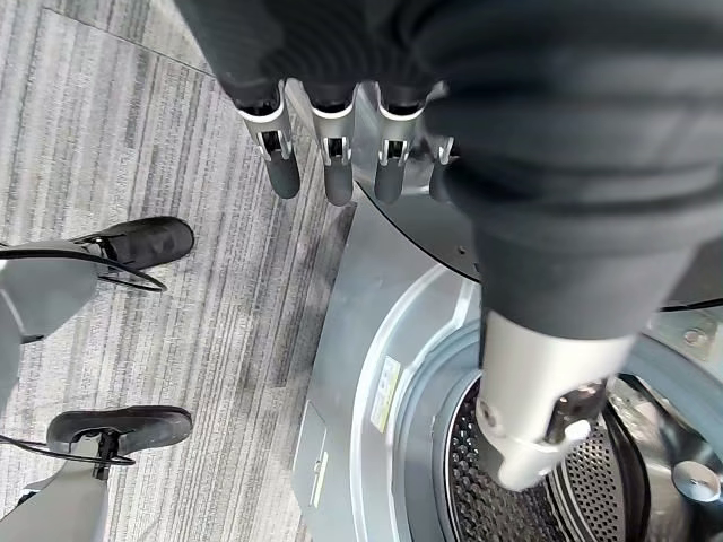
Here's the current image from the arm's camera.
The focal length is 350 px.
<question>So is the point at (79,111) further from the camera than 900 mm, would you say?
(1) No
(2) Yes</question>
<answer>1</answer>
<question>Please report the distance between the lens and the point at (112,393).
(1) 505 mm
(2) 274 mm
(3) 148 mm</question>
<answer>1</answer>
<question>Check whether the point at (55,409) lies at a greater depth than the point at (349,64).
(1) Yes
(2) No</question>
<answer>1</answer>
